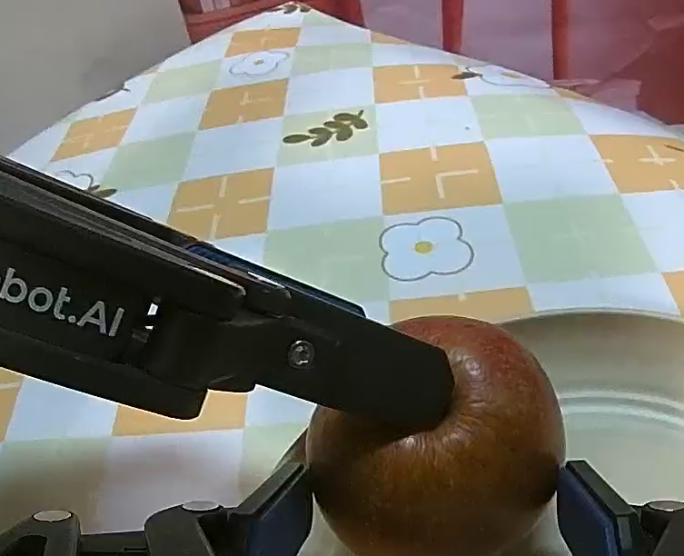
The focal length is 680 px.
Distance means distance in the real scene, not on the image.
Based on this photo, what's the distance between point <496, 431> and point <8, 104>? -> I'd say 1315 millimeters.
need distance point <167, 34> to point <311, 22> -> Looks like 660 millimeters.
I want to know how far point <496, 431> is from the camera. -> Around 128 millimeters.
